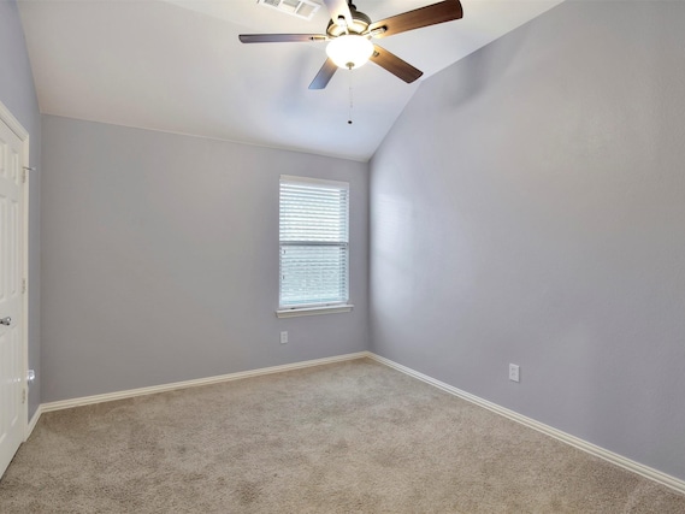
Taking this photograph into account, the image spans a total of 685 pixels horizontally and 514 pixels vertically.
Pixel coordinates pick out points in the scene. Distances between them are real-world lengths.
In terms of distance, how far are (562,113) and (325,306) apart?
284 cm

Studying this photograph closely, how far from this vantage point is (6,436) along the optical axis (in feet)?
7.22

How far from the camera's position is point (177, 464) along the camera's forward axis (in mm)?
2308

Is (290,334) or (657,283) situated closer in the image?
(657,283)

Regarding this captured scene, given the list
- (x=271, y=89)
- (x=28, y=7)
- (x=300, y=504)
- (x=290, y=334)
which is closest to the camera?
(x=300, y=504)

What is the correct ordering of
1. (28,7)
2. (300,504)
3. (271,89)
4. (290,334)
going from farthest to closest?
(290,334), (271,89), (28,7), (300,504)

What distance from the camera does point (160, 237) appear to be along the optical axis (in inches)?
138

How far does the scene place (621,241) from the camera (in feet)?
7.70

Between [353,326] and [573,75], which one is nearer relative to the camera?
[573,75]

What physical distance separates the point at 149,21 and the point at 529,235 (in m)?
3.06

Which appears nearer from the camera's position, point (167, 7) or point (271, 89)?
point (167, 7)

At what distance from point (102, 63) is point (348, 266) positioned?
9.65 ft

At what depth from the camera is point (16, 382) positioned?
2.40 m

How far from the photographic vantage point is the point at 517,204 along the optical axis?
2937mm

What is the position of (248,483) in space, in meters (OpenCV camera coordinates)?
(-0.52, 1.24, 2.13)

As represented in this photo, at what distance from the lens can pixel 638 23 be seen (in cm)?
224

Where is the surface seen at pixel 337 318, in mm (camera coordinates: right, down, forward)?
(-56, 706, 4464)

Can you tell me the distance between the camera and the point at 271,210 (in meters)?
4.04

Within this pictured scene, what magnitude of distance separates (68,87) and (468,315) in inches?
144

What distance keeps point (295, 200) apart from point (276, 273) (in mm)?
825

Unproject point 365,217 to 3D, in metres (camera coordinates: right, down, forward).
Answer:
(0.27, -0.47, 4.63)

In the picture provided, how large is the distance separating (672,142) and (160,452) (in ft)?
11.4

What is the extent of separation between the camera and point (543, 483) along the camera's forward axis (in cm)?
214
